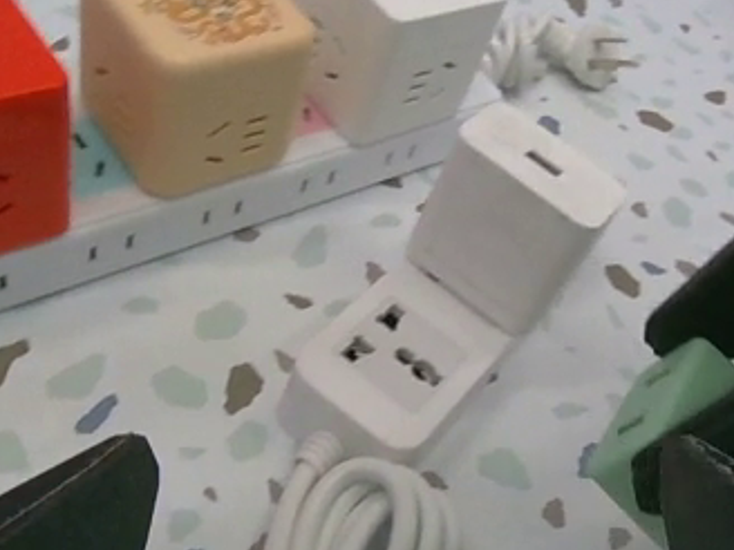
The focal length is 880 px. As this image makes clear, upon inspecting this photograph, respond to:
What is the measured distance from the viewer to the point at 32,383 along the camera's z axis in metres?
0.277

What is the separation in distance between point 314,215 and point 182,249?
5.6 centimetres

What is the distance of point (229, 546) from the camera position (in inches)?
10.17

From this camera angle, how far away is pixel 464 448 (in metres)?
0.300

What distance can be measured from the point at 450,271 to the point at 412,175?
95 mm

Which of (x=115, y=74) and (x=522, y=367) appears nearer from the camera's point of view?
(x=115, y=74)

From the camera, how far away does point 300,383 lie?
0.269m

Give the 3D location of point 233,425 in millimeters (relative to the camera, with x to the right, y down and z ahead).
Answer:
(-42, 49, 284)

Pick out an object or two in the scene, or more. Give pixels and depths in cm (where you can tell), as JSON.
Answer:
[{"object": "tan cube", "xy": [193, 59], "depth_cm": 25.8}, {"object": "white power strip", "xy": [59, 249], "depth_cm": 28.3}, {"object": "green plug", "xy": [663, 428]}, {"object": "socket block", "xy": [394, 361], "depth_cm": 27.9}]

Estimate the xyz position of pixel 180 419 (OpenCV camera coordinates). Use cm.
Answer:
(-5.9, 4.6, 28.2)

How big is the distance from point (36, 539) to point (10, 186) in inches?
6.43

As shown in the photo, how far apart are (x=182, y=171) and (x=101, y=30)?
4.8 cm

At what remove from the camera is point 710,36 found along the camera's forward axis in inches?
21.27

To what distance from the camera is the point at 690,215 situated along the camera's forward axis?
0.418 m

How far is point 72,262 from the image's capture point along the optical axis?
0.291m

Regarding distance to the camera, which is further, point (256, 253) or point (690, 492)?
point (256, 253)

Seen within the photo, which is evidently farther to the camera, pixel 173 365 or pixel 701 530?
pixel 173 365

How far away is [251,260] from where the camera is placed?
1.083 feet
